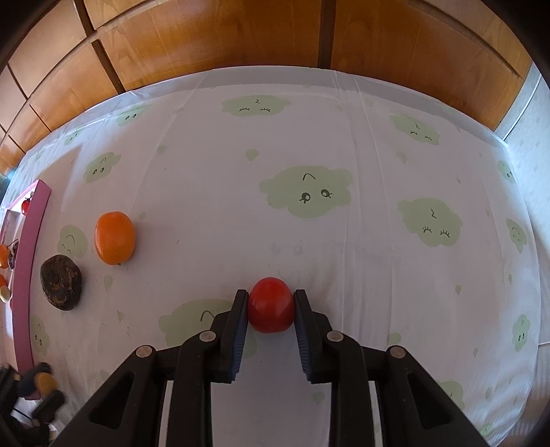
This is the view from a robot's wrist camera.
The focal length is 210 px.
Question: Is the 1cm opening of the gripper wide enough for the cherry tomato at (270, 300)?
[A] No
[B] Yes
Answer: [A] No

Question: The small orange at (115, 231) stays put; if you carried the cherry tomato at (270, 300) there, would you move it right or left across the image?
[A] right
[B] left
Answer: [B] left

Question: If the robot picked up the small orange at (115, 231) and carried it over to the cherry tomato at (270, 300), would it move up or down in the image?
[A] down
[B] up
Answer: [A] down

